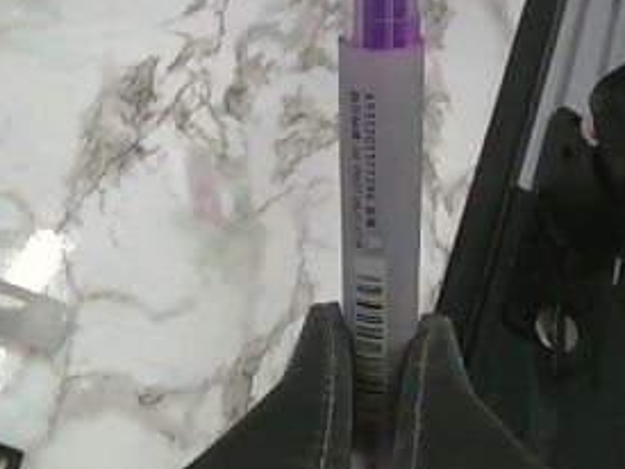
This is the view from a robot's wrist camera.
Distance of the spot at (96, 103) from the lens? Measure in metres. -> Maybe 0.499 metres.
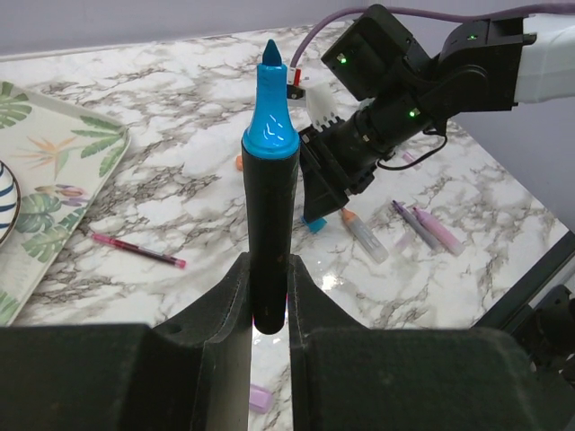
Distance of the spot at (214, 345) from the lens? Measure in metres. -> Maybe 0.063 metres.
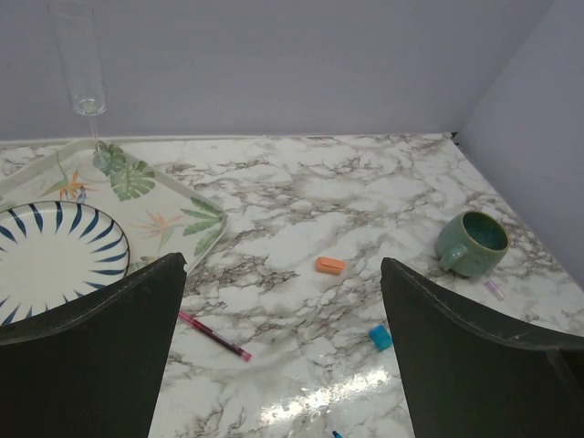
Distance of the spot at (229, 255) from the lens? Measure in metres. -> Maybe 0.549 metres.
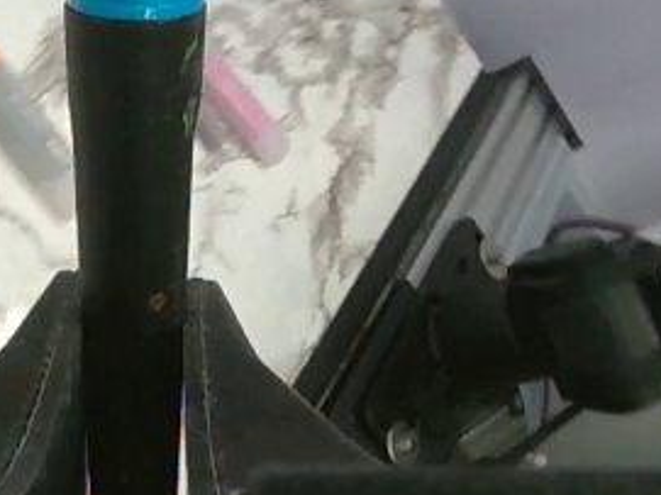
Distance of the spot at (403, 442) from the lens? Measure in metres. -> Maybe 0.551 metres.
